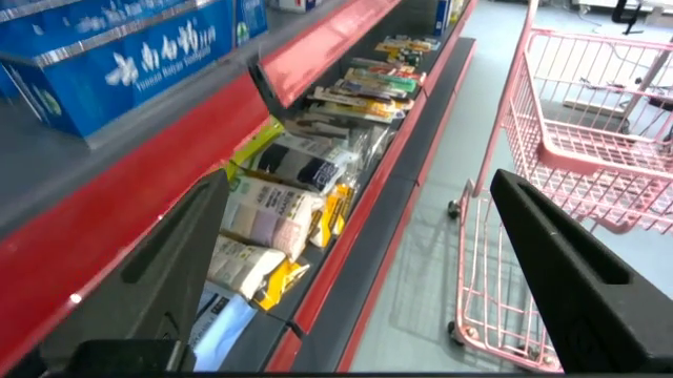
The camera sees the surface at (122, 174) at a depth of eighteen centimetres.
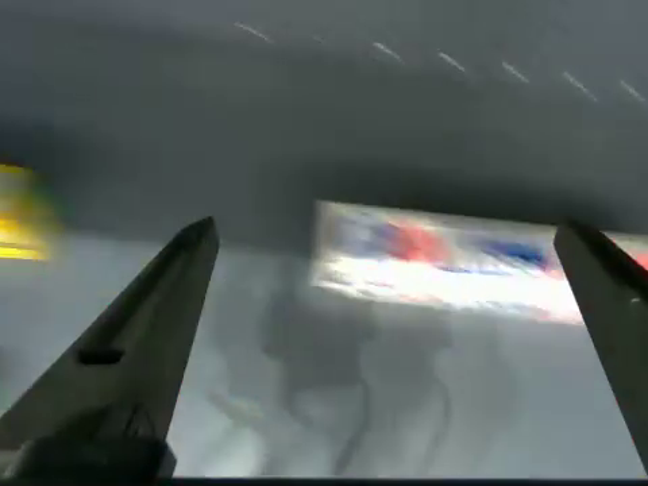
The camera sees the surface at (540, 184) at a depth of thirty centimetres.
